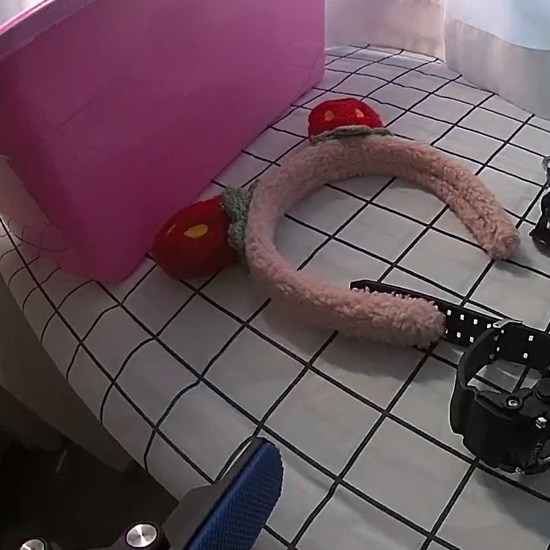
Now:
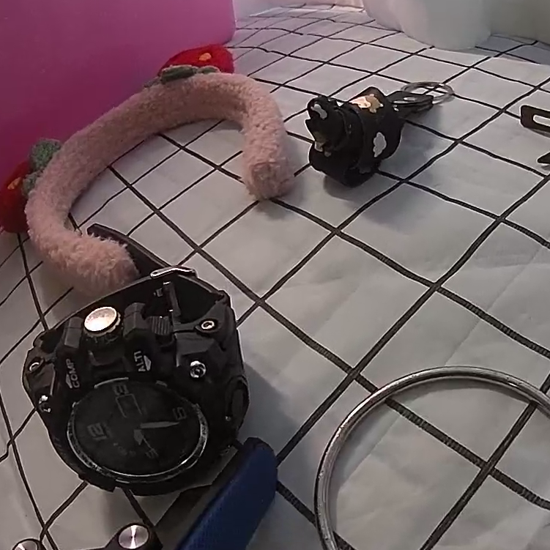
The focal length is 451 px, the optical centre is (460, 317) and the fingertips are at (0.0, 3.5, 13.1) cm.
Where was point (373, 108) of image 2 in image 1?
out of view
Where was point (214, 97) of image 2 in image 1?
[394, 159]
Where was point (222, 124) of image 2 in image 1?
[398, 181]
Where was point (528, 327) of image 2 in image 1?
out of view
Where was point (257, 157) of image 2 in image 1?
[505, 231]
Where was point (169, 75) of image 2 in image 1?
[345, 133]
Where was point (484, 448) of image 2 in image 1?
out of view
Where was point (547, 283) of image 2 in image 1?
out of view
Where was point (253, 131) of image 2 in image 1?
[480, 205]
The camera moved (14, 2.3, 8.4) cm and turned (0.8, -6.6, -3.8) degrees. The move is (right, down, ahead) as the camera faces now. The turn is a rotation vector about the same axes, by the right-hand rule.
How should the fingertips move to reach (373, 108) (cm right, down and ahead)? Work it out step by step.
Match in image 1: out of view, so can't triangulate
Depth by eye ≈ 16.5 cm
Right of the camera ≈ -3.5 cm
Down from the camera ≈ -8.4 cm
Offset = (right, down, depth) − fingertips = (-3.5, -8.4, 16.5) − (0.0, 3.5, 13.1) = (-3.5, -11.9, 3.4) cm
Between the fingers? no
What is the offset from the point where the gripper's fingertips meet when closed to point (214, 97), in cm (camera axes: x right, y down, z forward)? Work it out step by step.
Match in image 1: (394, 159)
Lens distortion: too large to triangulate
Depth by eye ≈ 20.9 cm
Right of the camera ≈ -14.2 cm
Down from the camera ≈ -12.7 cm
Offset = (right, down, depth) − fingertips = (-14.2, -12.7, 20.9) − (0.0, 3.5, 13.1) = (-14.2, -16.2, 7.8) cm
Between the fingers? no
